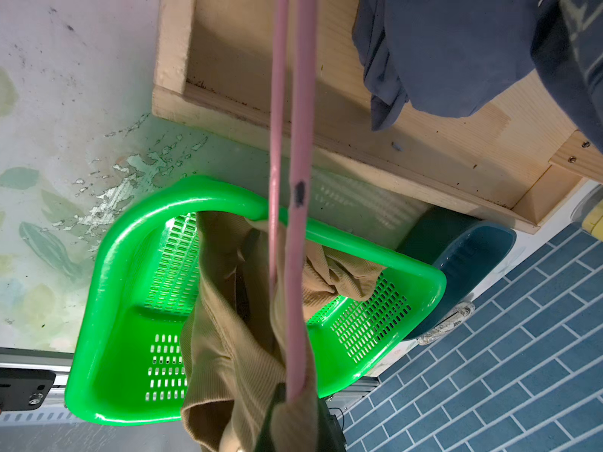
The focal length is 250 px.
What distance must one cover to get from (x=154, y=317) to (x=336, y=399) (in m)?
0.67

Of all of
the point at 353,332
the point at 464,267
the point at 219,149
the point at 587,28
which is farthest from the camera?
the point at 464,267

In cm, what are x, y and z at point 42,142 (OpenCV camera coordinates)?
(-18.6, -5.6, 18.0)

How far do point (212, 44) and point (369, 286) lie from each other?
0.30 metres

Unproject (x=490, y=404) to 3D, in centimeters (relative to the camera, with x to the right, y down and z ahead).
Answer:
(48.0, 42.6, 63.1)

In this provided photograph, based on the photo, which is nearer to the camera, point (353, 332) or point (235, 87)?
point (235, 87)

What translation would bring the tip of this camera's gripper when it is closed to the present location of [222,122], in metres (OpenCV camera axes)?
(-0.050, -0.120, 0.078)

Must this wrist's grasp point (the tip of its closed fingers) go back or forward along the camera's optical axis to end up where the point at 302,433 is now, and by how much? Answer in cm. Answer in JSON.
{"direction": "back", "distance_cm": 2.8}

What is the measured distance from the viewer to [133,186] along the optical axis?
21.8 centimetres

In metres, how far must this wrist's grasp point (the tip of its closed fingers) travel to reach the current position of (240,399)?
0.06

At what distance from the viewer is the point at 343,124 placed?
0.824ft

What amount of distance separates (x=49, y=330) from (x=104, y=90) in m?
0.26

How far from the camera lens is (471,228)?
0.32 meters

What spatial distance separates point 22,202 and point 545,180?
65.3 cm

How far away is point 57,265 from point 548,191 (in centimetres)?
65.5

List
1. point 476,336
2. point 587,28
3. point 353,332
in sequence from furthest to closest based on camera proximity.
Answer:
point 476,336
point 353,332
point 587,28

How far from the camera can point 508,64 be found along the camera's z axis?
0.19m

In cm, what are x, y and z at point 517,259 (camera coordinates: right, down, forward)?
(52.1, 7.8, 62.4)

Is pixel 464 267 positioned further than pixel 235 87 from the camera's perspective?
Yes

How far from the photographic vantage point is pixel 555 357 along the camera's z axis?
590 mm

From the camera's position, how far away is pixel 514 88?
0.30 metres

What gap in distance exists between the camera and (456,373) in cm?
69.8

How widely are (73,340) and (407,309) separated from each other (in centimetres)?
42.6

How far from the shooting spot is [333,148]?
0.755ft

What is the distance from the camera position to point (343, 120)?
0.25 meters

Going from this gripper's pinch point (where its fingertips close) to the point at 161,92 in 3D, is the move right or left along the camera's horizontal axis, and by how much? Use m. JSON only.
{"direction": "left", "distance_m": 0.079}
